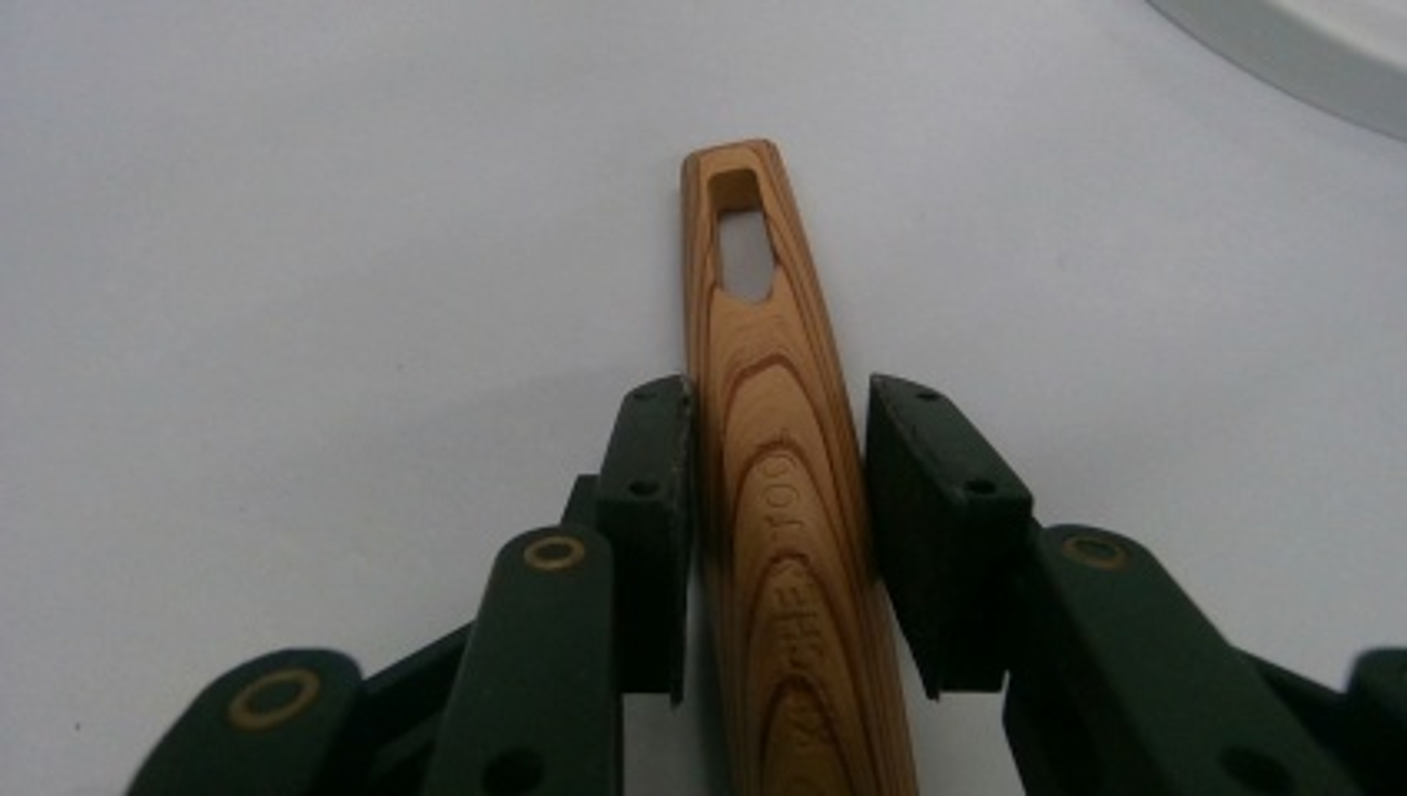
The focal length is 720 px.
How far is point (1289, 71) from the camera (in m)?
0.121
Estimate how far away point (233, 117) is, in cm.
11.8
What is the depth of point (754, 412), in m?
0.088
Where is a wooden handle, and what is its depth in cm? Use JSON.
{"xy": [814, 701], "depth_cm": 7.6}
